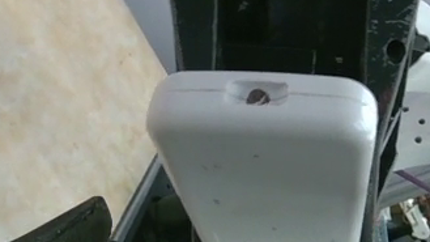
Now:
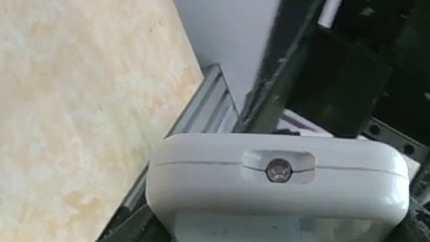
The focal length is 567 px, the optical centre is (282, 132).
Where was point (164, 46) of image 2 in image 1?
[136, 76]
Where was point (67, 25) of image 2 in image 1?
[31, 71]
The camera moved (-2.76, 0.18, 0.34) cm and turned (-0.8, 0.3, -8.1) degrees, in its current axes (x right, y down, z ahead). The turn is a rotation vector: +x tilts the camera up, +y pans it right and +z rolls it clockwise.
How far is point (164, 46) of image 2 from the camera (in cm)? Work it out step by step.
Same point in image 1: (136, 76)
Lens distortion: small
With the camera's turn undone = (136, 76) rotated by (0.8, -0.3, 8.1) degrees = (143, 48)
Parallax in x = 143 − 164 = -21 px
Pixels from centre = 143 − 282 = -139 px
Depth = (focal length × move right − pixels from centre × move ahead) ÷ parallax = (567 × (-2.76) − (-139) × 0.34) ÷ (-21) = (-1564.92 − (-47.26)) ÷ (-21) = -1517.66 ÷ (-21) = 72.3 cm
